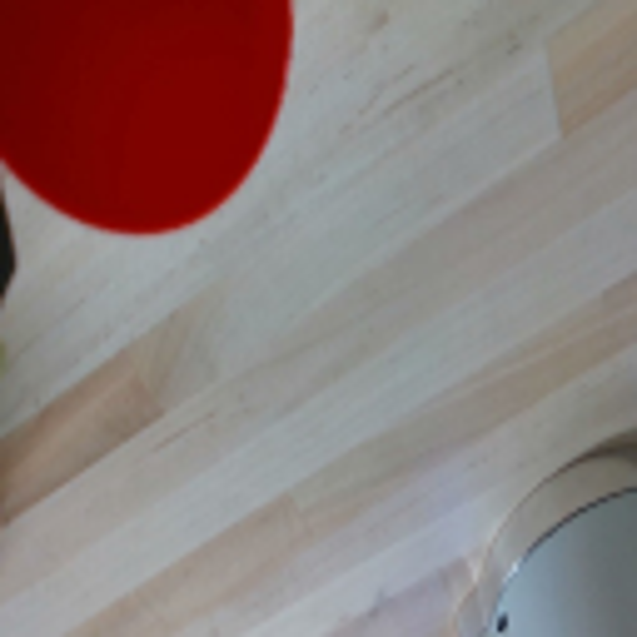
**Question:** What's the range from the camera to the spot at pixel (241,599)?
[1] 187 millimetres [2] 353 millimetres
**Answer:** [2]

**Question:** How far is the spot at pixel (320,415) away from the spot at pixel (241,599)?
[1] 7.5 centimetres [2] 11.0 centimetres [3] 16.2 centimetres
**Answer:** [2]

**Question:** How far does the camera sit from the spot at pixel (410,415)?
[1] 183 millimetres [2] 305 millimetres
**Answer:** [2]

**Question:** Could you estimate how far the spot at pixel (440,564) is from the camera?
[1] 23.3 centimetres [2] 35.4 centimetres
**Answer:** [2]

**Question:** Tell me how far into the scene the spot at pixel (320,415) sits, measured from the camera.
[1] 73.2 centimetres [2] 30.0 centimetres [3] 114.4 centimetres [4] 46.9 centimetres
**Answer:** [2]

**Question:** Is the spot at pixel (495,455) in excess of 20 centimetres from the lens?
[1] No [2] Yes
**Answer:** [2]

